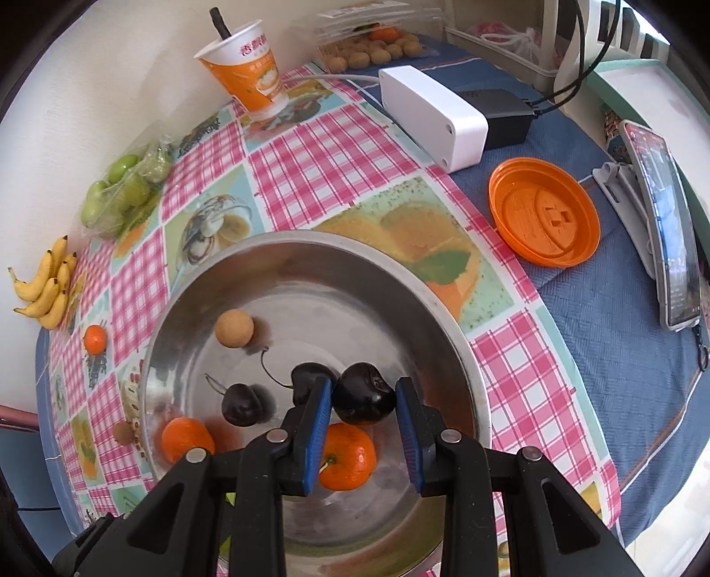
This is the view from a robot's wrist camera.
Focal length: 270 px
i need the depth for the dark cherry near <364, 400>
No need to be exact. around 4 inches
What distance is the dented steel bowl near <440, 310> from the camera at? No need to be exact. around 5 inches
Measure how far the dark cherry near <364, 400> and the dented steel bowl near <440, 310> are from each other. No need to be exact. around 2 inches
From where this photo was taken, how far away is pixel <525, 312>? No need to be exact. around 6 inches
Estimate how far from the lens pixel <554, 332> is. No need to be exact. around 5 inches
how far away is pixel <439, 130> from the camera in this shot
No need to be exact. around 6 inches
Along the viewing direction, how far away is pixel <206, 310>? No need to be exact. around 7 inches
